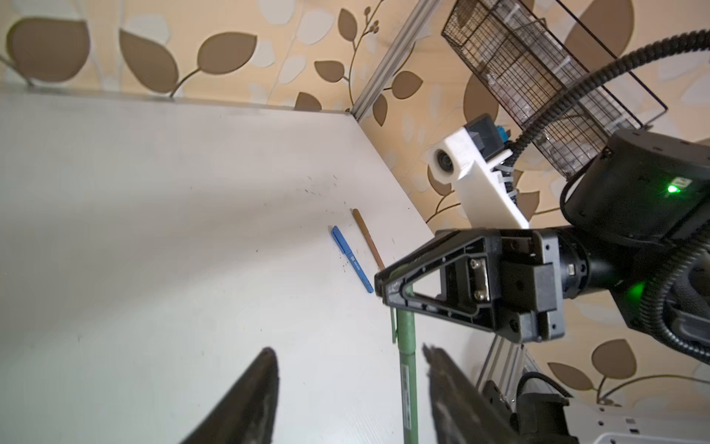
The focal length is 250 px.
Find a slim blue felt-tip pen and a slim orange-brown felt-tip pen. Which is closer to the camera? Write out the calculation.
Slim blue felt-tip pen: pixel (351, 258), depth: about 47.1 cm
Slim orange-brown felt-tip pen: pixel (367, 238), depth: about 52.6 cm
Compare the depths: 47.1 < 52.6
Closer to the camera: slim blue felt-tip pen
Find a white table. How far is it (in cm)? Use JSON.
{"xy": [154, 230], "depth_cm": 31.8}
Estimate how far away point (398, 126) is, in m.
0.77
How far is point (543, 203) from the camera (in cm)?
58.0
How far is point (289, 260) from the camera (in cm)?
40.5
